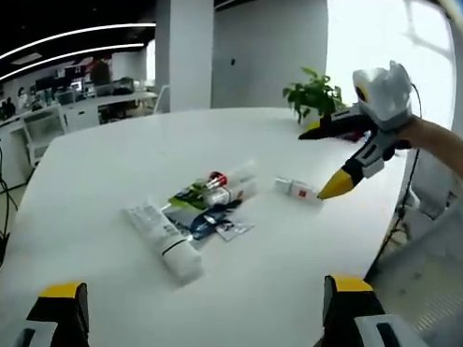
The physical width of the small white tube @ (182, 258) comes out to 1.7 inches.
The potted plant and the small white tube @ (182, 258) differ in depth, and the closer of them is the small white tube.
